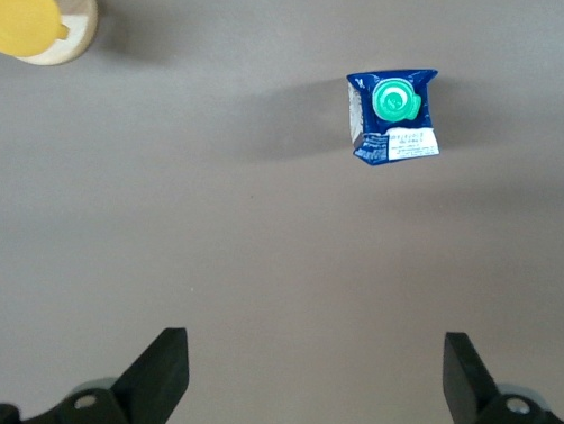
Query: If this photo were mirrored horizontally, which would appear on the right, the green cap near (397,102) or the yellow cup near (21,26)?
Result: The yellow cup.
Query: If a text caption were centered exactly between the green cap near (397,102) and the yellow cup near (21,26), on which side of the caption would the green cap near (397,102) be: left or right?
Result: Right.
